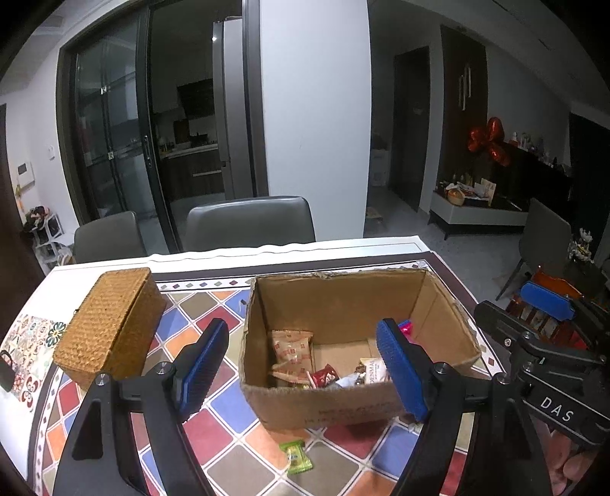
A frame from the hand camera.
Tell me by how much point 180,179 is farther from the camera than point 347,100. No need to be exact.
Approximately 1895 mm
If I'm looking through this camera, how far away is point 193,226? No need to be exact.
Approximately 621 mm
Which one is less deep in the scene, point 421,369 or point 281,121?
Point 421,369
From this vantage point, how far off is point 149,206? No need to be exact.
Approximately 1370 mm
Could you estimate how far point 117,280 is from the camera? No need to be exact.
Approximately 367 mm
